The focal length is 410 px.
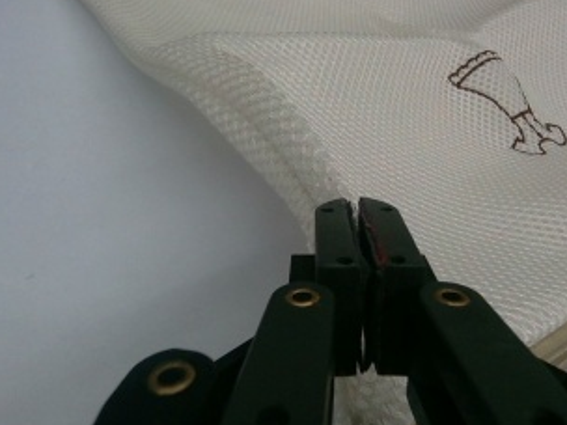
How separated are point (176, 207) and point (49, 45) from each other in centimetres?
13.5

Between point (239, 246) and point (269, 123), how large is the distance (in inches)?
2.32

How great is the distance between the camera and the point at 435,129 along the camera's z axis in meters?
0.211

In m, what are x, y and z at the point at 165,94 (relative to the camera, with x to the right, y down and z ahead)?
(-0.065, -0.065, 0.228)

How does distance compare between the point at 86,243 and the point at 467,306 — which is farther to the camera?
the point at 86,243

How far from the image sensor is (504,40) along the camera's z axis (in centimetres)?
25.3

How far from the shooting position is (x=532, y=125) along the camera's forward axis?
0.229 meters

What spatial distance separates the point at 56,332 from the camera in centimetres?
15.8

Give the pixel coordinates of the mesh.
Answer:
[403,127]

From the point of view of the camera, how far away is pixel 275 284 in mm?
177

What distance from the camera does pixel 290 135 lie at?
148 mm

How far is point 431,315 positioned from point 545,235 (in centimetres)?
14.8

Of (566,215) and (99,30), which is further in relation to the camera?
(99,30)

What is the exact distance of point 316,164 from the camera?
0.465 feet

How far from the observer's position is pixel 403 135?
20.3 centimetres

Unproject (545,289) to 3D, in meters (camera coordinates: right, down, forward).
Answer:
(0.111, 0.033, 0.162)

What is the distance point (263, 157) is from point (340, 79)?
6.4cm
